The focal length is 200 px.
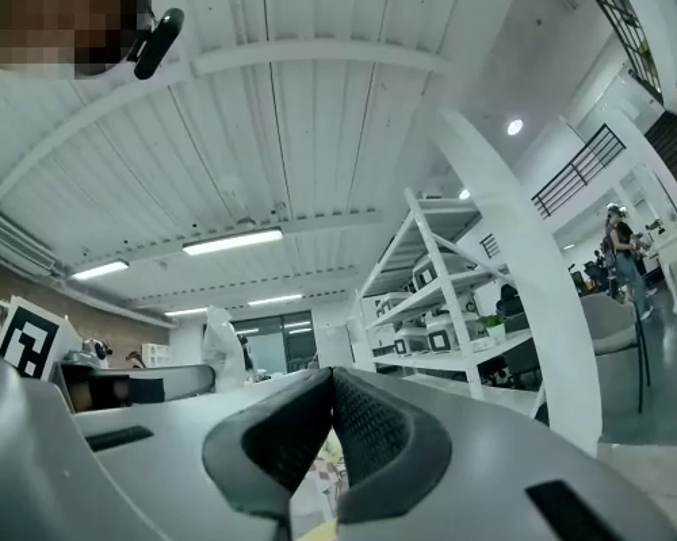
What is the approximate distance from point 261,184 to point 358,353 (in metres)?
4.379

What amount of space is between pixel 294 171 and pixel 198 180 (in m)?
0.972

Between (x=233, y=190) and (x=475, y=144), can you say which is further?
(x=233, y=190)

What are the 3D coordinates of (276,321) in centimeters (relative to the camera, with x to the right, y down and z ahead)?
(-152.7, 126.2, 488.3)

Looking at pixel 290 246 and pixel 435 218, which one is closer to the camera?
pixel 435 218

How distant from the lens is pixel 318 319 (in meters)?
5.053

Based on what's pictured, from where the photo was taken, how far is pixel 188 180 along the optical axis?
1.652 m

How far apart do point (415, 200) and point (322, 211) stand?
1.631 metres

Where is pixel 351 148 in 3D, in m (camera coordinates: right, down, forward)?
(0.123, -1.160, 1.767)

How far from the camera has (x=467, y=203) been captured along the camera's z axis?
1.189 metres

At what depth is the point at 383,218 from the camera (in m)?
2.687

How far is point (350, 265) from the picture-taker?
14.203 feet

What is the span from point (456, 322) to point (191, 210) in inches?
105.64

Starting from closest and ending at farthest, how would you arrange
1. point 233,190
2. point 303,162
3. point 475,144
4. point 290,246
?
point 475,144 < point 233,190 < point 303,162 < point 290,246

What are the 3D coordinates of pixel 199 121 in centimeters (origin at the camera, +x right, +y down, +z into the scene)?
(-107.3, -116.0, 119.0)

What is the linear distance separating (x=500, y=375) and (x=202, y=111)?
346.1cm

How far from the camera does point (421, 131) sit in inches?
59.25

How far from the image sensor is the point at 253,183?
75.22 inches

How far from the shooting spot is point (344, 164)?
76.39 inches

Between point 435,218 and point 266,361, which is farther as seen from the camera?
point 266,361

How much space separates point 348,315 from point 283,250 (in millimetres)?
2772

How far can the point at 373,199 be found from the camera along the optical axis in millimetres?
2508

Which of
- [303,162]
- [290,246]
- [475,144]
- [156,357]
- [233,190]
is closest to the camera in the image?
[475,144]
